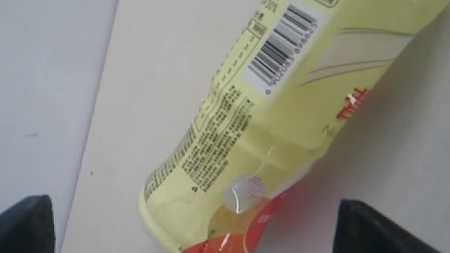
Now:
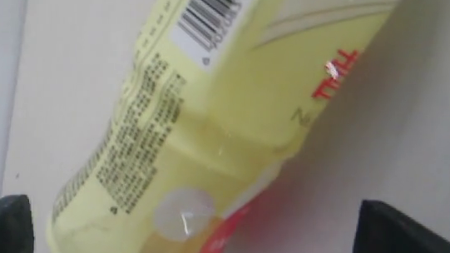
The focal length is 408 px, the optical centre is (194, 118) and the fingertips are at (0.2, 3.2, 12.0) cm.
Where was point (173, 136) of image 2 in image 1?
[241, 140]
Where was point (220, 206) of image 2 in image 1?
[268, 190]
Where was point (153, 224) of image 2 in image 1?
[222, 199]
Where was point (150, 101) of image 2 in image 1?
[226, 116]
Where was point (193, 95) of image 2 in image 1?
[258, 113]
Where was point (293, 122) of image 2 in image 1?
[322, 134]
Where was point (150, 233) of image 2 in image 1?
[219, 206]
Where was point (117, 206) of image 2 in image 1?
[197, 186]
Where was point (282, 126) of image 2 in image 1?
[315, 136]
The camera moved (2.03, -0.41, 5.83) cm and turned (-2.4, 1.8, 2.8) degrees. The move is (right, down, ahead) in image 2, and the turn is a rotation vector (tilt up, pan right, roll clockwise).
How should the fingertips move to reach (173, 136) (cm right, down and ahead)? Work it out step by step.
Match in image 1: (241, 140)
Lens distortion: small
With the camera's turn undone = (241, 140) rotated by (2.4, -1.8, -2.8) degrees = (229, 121)
Parallax in x = 229 - 173 = 56 px
Pixels from centre = 229 - 194 = 35 px
Depth = (focal length · move right - pixels from centre · move ahead) / parallax = (408 · 2.03 - 35 · 5.83) / 56 = (828.24 - 204.05) / 56 = 624.19 / 56 = 11.1 cm
Right of the camera = (x - centre x) · depth / focal length = (173 - 194) · 11.1 / 408 = -0.6 cm
Down from the camera = (y - centre y) · depth / focal length = (136 - 118) · 11.1 / 408 = 0.5 cm
From the fingertips = (right, down, depth) - fingertips = (-0.6, 0.5, 11.1) - (0.2, 3.2, 12.0) = (-0.8, -2.7, -0.9) cm
Between the fingers? no
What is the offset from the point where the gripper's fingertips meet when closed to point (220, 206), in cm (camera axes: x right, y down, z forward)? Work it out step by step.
Match in image 1: (268, 190)
Lens distortion: small
With the camera's turn undone = (268, 190) rotated by (2.4, -1.8, -2.8) degrees = (257, 169)
Parallax in x = 257 - 220 = 37 px
Pixels from centre = 257 - 194 = 63 px
Depth = (focal length · move right - pixels from centre · move ahead) / parallax = (408 · 2.03 - 63 · 5.83) / 37 = (828.24 - 367.29) / 37 = 460.95 / 37 = 12.5 cm
Right of the camera = (x - centre x) · depth / focal length = (220 - 194) · 12.5 / 408 = 0.8 cm
Down from the camera = (y - centre y) · depth / focal length = (206 - 118) · 12.5 / 408 = 2.7 cm
From the fingertips = (right, down, depth) - fingertips = (0.8, 2.7, 12.5) - (0.2, 3.2, 12.0) = (0.6, -0.5, 0.5) cm
Between the fingers? maybe
